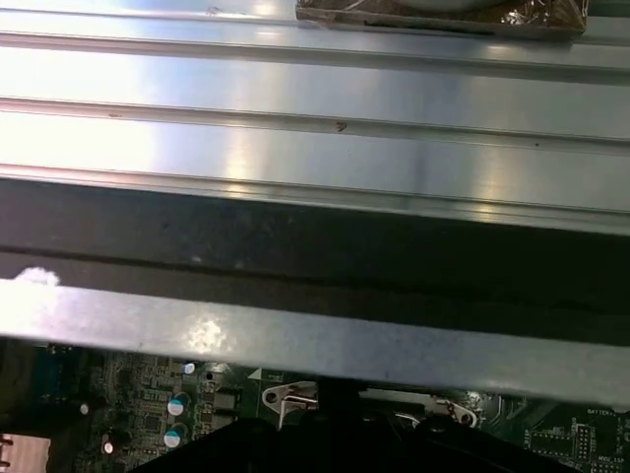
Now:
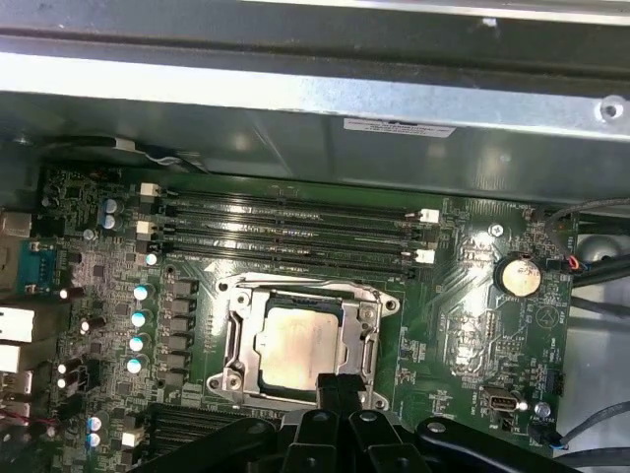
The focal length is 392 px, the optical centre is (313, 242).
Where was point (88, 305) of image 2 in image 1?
[111, 418]
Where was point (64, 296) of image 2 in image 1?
[84, 411]
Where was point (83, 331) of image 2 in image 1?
[104, 450]
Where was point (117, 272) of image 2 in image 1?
[146, 378]
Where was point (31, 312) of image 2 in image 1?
[47, 440]
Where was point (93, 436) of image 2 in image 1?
out of view
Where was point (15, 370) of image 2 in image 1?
out of view
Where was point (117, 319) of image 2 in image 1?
[146, 435]
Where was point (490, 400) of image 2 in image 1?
out of view
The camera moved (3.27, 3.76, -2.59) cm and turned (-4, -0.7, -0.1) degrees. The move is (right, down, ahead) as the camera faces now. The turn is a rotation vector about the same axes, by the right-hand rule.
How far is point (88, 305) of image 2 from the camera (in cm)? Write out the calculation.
Match in image 1: (111, 418)
Lens distortion: small
With the camera's turn undone = (111, 418) rotated by (4, 0.7, 0.1) degrees = (122, 385)
Disparity in y = 385 - 305 = 80 px
Pixels from centre = 385 - 242 = 143 px
Depth = (focal length · move down - pixels from centre · move ahead) / disparity = (392 · 3.76 - 143 · (-2.59)) / 80 = (1473.92 - (-370.37)) / 80 = 1844.29 / 80 = 23.1 cm
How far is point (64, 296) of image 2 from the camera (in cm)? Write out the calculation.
Match in image 1: (84, 411)
Lens distortion: small
With the camera's turn undone = (84, 411) rotated by (4, 0.7, 0.1) degrees = (96, 378)
Disparity in y = 378 - 296 = 82 px
Pixels from centre = 378 - 242 = 136 px
Depth = (focal length · move down - pixels from centre · move ahead) / disparity = (392 · 3.76 - 136 · (-2.59)) / 82 = (1473.92 - (-352.24)) / 82 = 1826.16 / 82 = 22.3 cm
